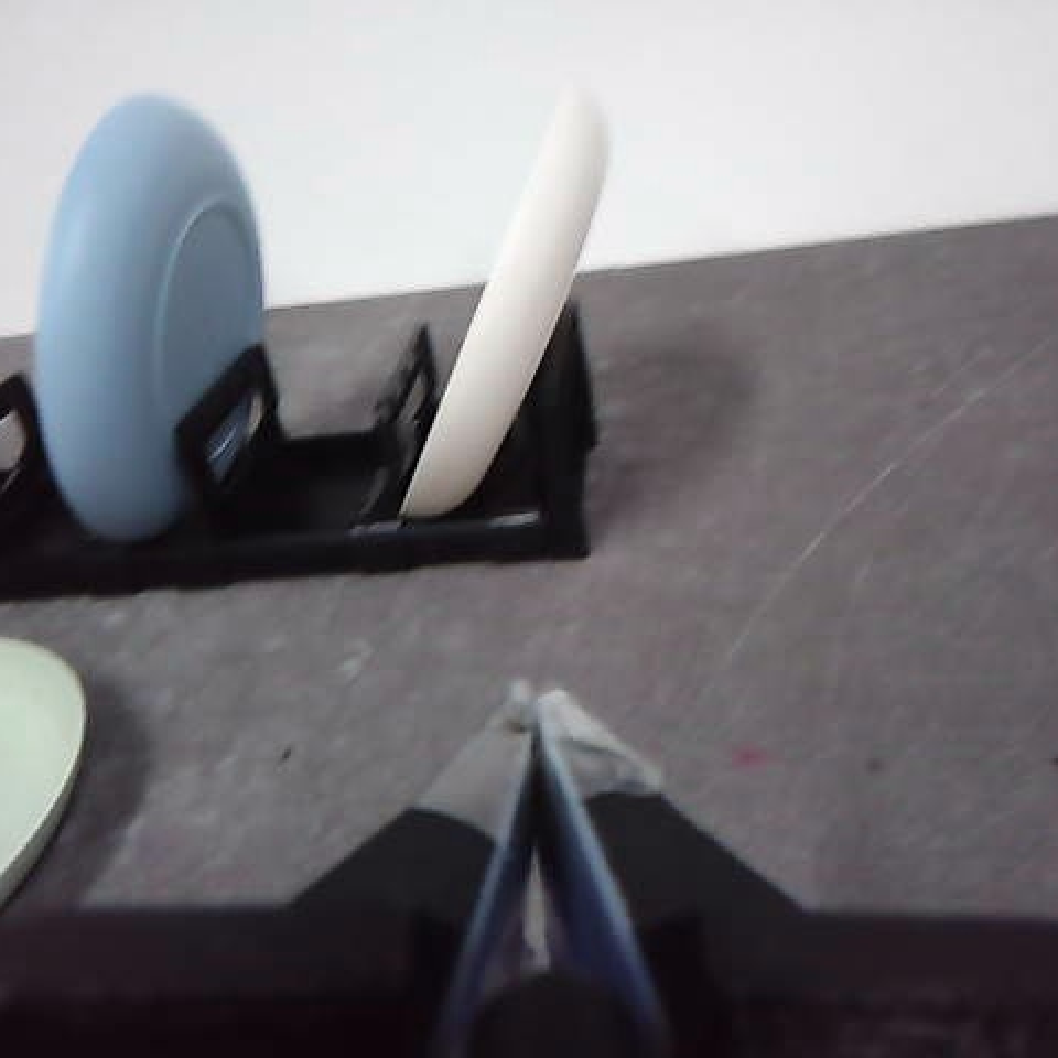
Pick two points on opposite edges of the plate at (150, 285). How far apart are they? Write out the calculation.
Real size ≈ 18.0 cm
Edge pixels: (130, 538), (170, 101)
Size in the image = sqrt((170 - 130)^2 + (538 - 101)^2) = 439 px
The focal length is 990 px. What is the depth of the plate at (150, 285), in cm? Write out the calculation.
Depth = focal length * real size / size in the image = 990 * 18.0 / 439 = 40.6 cm
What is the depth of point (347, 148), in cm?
72.5
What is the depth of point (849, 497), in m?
0.431
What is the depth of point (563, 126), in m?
0.356
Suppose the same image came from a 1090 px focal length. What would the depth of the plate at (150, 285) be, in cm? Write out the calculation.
Depth = focal length * real size / size in the image = 1090 * 18.0 / 439 = 44.7 cm
